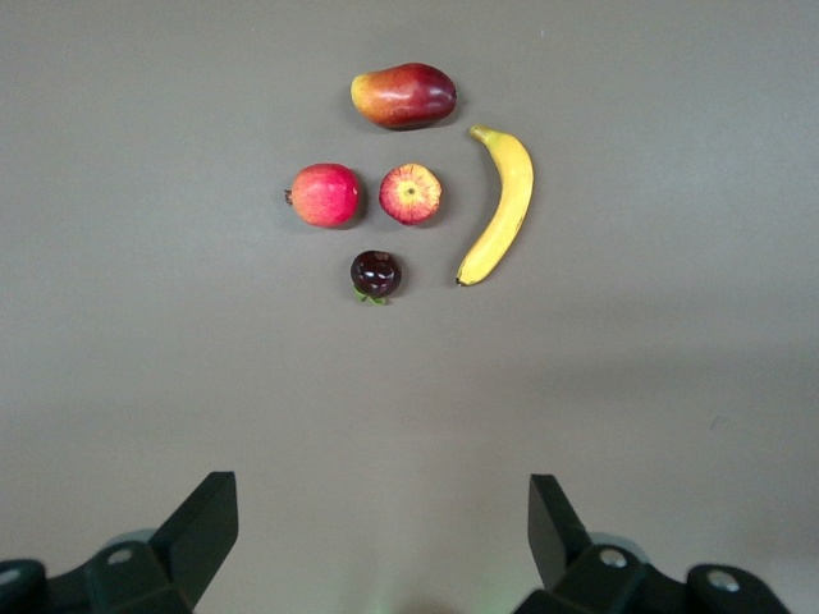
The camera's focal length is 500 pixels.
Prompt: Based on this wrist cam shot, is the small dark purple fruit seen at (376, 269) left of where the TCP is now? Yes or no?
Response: yes

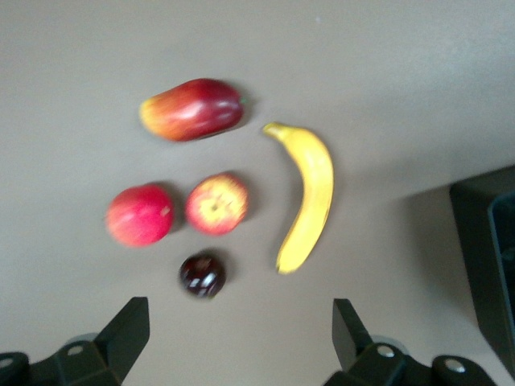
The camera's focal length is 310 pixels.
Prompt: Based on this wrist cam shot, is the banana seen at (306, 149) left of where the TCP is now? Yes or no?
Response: no

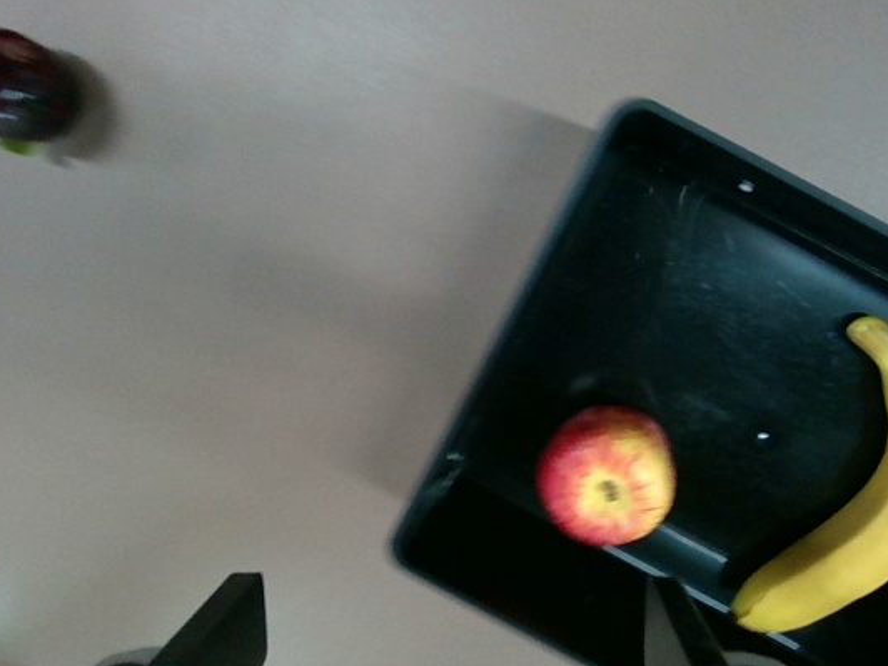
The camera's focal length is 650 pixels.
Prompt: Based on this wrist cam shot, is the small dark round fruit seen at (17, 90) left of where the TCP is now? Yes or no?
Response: yes

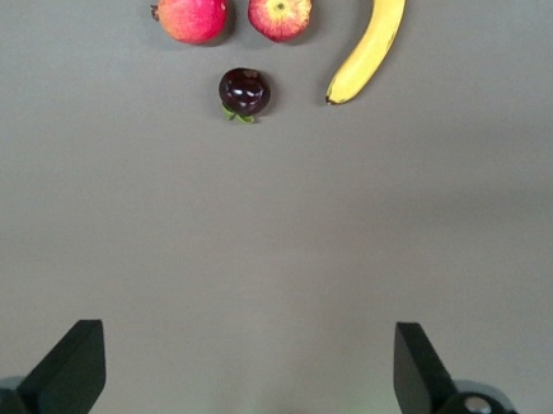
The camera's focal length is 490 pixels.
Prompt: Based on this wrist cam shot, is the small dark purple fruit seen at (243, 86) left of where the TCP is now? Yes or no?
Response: yes

